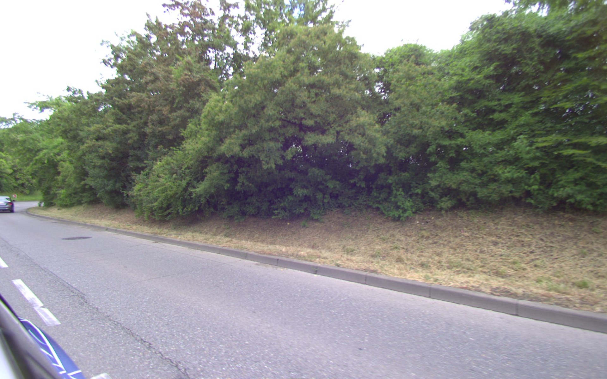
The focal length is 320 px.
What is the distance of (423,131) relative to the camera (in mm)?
7152

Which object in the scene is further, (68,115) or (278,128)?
(68,115)

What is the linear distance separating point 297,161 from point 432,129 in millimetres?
4337

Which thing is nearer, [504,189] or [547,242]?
[547,242]

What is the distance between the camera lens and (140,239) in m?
10.4

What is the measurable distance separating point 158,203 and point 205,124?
5027mm

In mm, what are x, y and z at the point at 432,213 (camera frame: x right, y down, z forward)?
(3081, 549, 7270)

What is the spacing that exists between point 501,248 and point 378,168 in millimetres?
3732

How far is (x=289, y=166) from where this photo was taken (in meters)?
10.0

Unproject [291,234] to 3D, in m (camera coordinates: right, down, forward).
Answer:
(-0.20, 1.23, 8.71)

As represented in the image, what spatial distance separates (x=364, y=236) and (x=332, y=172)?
241 centimetres

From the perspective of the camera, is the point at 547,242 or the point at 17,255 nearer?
the point at 547,242

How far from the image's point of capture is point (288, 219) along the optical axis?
9590 mm

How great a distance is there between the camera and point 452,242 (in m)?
6.22

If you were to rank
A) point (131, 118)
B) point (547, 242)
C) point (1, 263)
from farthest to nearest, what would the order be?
point (131, 118) → point (1, 263) → point (547, 242)

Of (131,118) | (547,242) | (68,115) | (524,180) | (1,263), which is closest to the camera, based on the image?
(547,242)

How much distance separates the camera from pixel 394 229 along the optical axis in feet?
23.8

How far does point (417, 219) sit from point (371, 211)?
4.17ft

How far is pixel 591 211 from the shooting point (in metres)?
5.63

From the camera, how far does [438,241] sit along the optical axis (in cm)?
637

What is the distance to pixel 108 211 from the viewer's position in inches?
761

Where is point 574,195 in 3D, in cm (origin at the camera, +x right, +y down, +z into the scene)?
(498, 12, 569)

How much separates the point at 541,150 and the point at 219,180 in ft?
25.3
